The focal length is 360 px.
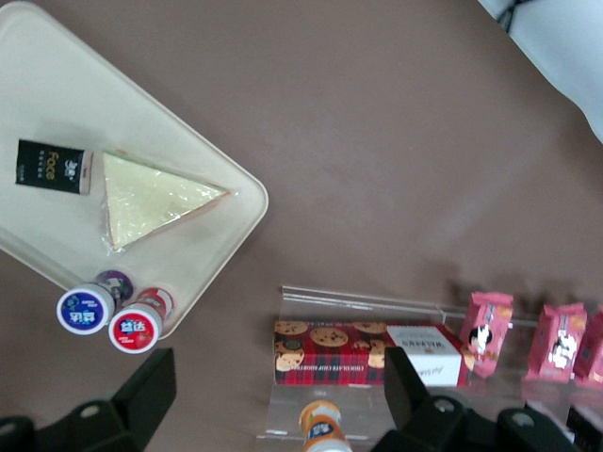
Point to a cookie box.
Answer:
(367, 353)

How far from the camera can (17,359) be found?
0.482 metres

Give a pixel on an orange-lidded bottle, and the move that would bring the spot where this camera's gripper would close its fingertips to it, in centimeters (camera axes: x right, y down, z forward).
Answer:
(322, 427), offset (2.9, 16.9, 24.3)

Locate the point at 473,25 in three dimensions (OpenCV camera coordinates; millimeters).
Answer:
(223, -267, 478)

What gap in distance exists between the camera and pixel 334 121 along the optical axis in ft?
1.569

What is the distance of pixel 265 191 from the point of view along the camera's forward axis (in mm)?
475

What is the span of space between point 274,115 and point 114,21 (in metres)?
0.219

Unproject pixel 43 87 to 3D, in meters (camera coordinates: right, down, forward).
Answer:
(-0.316, -0.168, 0.434)

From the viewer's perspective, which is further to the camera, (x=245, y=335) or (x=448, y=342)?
(x=245, y=335)

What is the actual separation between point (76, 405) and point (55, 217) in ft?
0.869

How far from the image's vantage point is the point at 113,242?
1.398 feet

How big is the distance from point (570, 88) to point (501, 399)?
1.536ft

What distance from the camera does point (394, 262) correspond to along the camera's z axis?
0.518 meters

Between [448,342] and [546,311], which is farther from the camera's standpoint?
[546,311]

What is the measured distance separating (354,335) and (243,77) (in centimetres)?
35.5

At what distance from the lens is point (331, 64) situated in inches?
18.36

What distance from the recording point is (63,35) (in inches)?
16.84

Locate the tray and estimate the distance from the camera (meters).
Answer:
(47,94), 0.436 meters

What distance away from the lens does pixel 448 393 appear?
0.542 m

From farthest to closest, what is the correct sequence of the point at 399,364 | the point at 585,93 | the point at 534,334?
the point at 534,334 > the point at 585,93 > the point at 399,364
